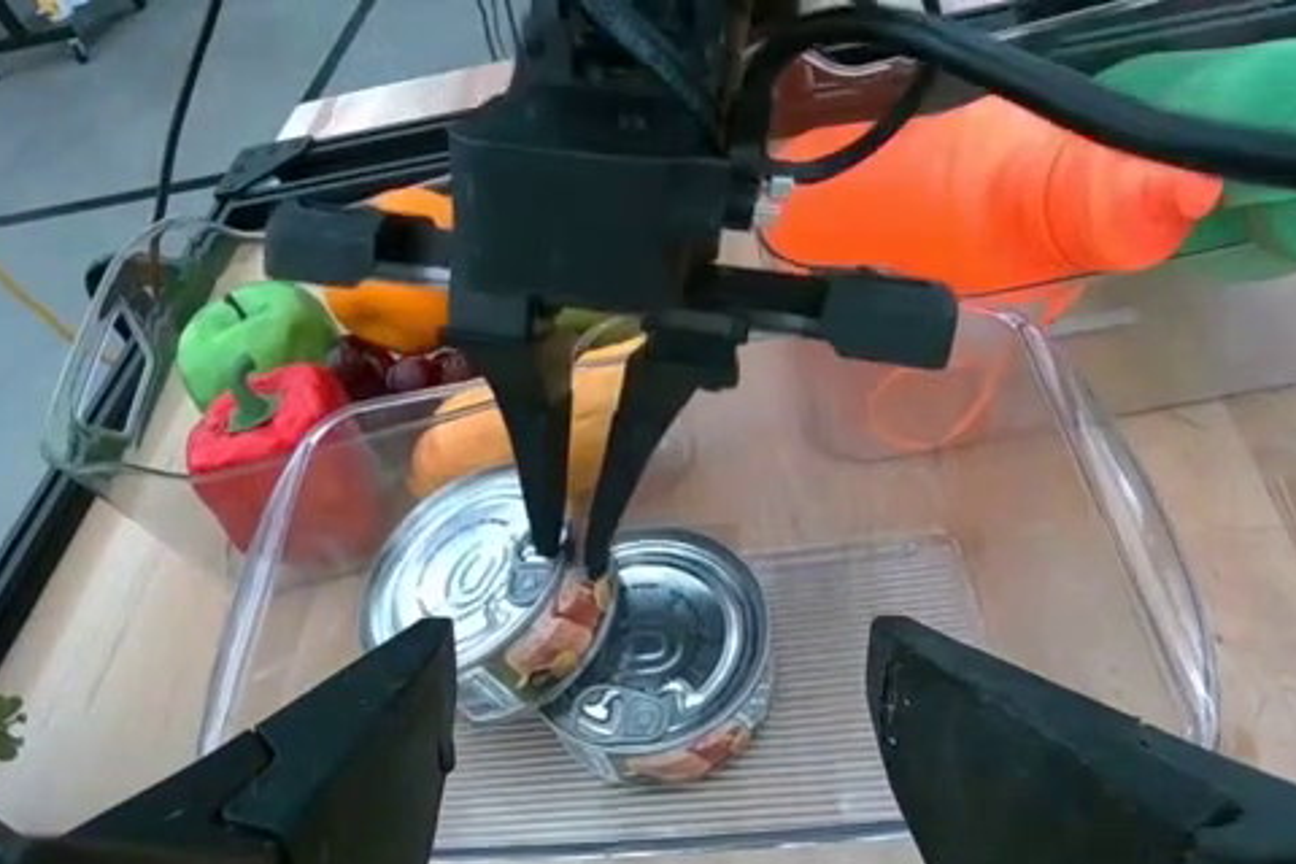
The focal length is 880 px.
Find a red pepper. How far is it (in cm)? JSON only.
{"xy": [271, 406], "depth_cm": 35.2}
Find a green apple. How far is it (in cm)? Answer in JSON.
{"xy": [265, 325], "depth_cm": 38.6}
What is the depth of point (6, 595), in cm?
42.0
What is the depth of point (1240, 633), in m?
0.282
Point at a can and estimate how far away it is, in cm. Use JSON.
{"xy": [657, 716], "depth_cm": 27.4}
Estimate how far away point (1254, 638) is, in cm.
28.0
